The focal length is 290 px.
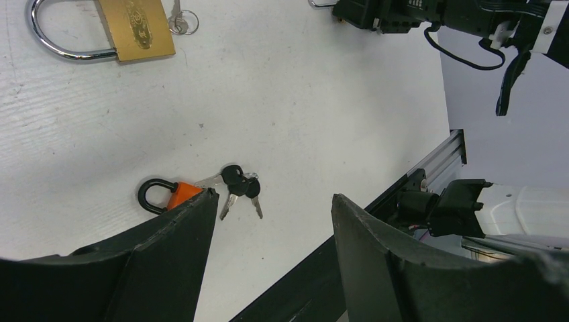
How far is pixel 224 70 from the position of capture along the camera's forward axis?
31.8cm

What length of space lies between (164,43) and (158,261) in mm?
237

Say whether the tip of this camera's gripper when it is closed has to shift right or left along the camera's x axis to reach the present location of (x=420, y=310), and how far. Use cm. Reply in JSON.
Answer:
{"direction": "right", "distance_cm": 3.2}

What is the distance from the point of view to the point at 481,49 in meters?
0.611

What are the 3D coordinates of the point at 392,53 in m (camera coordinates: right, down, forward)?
(0.197, -0.199, 0.516)

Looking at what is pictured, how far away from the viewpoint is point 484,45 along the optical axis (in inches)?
11.89

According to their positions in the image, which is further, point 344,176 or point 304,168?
point 344,176

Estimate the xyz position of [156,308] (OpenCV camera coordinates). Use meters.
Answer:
(-0.037, 0.041, 0.083)

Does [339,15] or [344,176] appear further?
[344,176]

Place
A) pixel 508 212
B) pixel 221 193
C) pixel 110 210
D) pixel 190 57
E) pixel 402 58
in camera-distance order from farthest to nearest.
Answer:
1. pixel 402 58
2. pixel 508 212
3. pixel 221 193
4. pixel 190 57
5. pixel 110 210

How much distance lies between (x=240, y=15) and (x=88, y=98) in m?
0.182

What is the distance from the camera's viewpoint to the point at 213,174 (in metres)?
0.318

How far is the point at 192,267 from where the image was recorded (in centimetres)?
11.3

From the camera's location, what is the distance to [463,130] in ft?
2.313

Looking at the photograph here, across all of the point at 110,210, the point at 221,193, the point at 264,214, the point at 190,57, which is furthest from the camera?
the point at 264,214

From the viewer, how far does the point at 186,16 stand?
0.288 metres

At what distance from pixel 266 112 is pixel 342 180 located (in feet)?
0.562

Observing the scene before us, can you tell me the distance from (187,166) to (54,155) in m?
0.110

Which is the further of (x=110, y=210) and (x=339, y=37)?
(x=339, y=37)

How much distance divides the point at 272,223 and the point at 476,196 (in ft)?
1.010

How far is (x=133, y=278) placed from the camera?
0.070m

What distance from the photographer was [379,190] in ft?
1.687

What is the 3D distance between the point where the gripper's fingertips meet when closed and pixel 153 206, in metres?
0.173

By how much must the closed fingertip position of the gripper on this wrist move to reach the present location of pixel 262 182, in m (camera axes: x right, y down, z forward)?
(-0.020, 0.005, 0.208)

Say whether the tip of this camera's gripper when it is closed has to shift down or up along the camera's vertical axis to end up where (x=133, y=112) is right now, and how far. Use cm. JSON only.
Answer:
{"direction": "up", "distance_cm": 6.5}

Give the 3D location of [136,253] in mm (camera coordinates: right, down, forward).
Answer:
(-37, 22, 72)

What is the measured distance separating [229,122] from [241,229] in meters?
0.126
